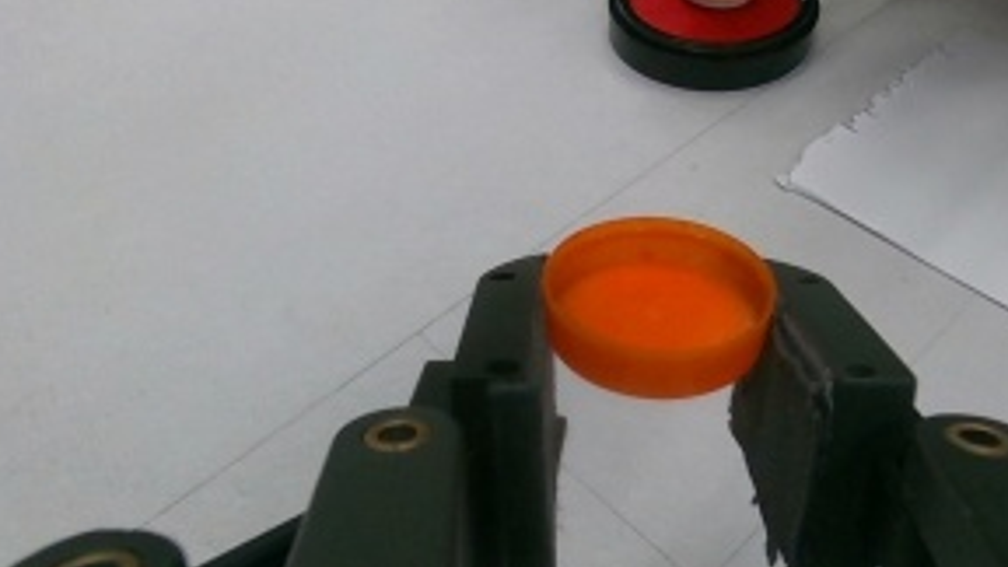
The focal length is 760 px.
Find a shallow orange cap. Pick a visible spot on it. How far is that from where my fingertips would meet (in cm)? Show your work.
Where the fingertips would meet: at (628, 363), depth ≈ 10.8 cm
Shallow orange cap: at (659, 288), depth ≈ 11.0 cm
Ahead = object depth − fingertip depth = 11.0 − 10.8 = 0.2 cm
Right of the fingertips ≈ 0.5 cm
Down from the fingertips ≈ -1.1 cm
Distance = √(ahead² + right² + down²) = √(0.2² + 0.5² + (-1.1)²) = 1.2 cm
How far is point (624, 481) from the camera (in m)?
0.165
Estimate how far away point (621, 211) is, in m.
0.212
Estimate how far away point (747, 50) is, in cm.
23.3
